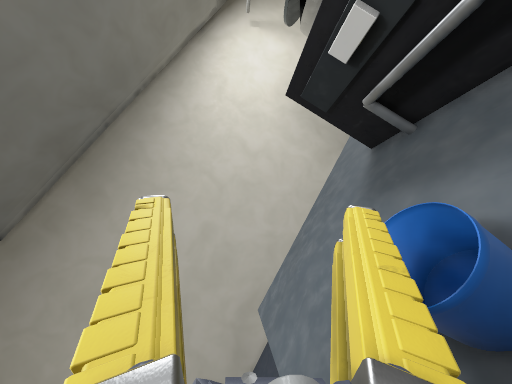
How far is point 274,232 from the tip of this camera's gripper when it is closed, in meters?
2.463

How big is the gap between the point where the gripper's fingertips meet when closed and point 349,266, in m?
0.070

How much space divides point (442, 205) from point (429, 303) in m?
0.103

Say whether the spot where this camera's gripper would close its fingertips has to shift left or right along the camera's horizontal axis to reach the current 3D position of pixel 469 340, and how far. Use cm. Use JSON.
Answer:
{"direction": "right", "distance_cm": 15.1}

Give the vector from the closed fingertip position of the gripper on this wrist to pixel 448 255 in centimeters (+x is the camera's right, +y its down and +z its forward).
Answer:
(19.7, 4.0, 5.2)

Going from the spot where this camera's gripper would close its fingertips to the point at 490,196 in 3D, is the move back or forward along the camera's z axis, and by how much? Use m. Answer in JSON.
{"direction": "forward", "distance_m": 0.050}

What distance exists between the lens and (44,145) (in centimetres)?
200.4

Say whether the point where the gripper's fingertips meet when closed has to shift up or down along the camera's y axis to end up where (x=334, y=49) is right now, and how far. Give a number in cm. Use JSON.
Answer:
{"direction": "up", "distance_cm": 28.2}

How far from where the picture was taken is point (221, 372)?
7.059 ft

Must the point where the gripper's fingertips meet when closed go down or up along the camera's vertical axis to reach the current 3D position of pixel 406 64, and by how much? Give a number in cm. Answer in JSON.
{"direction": "up", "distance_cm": 22.3}

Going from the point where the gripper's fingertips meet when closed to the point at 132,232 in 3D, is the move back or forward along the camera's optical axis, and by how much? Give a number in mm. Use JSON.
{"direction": "back", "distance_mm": 53}

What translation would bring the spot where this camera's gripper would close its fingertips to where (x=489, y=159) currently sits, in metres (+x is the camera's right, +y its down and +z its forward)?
(0.264, -0.062, 0.072)

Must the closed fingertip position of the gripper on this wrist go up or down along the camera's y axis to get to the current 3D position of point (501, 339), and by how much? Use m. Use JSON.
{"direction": "down", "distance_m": 0.072}

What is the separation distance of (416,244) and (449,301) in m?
0.100

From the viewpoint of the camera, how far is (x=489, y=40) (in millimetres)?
252

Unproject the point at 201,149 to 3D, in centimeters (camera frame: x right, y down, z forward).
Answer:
(-75.6, -58.9, 264.9)

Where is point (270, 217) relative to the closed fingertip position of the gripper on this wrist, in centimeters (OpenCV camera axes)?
(19.4, 31.9, 243.1)

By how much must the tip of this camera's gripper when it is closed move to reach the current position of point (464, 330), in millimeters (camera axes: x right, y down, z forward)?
(140, 69, -15)

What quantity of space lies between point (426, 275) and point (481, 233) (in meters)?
0.108

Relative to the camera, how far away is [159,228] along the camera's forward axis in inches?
3.82
